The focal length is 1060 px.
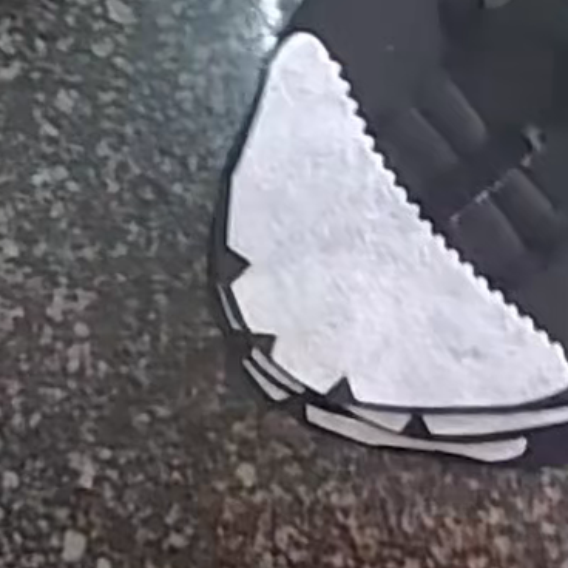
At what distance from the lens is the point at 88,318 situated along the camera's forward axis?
1.288ft

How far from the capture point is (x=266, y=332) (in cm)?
37.7

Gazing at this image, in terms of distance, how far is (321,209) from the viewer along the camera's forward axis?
374mm

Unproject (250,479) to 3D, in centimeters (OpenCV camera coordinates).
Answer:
(-1.2, 7.2, 39.5)

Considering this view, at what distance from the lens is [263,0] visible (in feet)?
1.274

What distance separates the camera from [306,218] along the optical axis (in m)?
0.375

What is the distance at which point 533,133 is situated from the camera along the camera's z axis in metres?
0.371

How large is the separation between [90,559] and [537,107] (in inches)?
9.02

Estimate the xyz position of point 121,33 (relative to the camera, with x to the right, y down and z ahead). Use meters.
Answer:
(-0.060, -0.093, 0.389)

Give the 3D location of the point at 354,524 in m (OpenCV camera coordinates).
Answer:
(0.026, 0.088, 0.397)

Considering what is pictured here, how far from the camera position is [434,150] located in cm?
37.3

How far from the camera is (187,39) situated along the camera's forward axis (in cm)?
39.0

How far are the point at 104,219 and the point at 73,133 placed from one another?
0.111ft

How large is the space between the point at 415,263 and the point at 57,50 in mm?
153

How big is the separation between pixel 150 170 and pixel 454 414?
14.1cm

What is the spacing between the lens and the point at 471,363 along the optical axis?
37.6cm

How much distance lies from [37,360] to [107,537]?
70 millimetres

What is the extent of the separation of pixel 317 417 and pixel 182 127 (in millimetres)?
118
